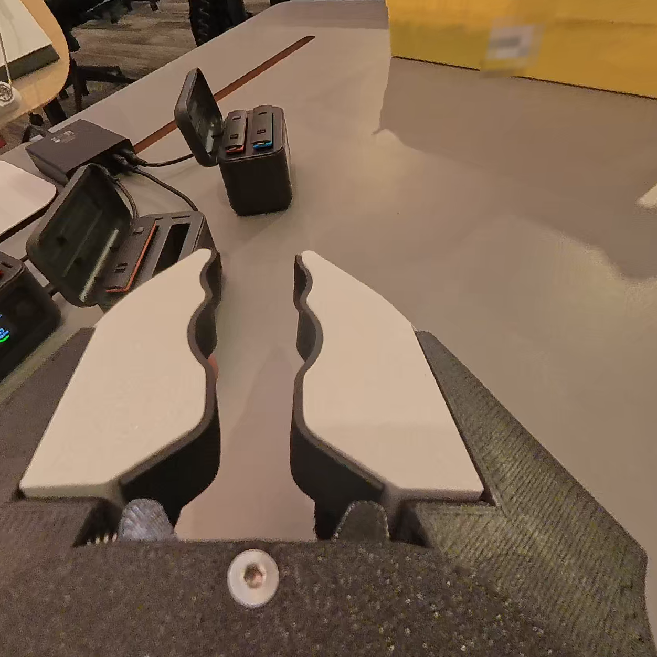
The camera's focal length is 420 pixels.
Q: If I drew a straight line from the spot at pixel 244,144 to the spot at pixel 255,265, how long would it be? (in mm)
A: 87
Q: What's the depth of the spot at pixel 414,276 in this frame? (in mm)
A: 262
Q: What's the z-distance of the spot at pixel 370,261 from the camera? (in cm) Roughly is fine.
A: 27
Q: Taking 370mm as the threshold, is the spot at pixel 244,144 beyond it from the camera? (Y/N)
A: N.
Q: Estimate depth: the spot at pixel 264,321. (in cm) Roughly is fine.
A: 25
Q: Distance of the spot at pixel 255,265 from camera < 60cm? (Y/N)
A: Y.
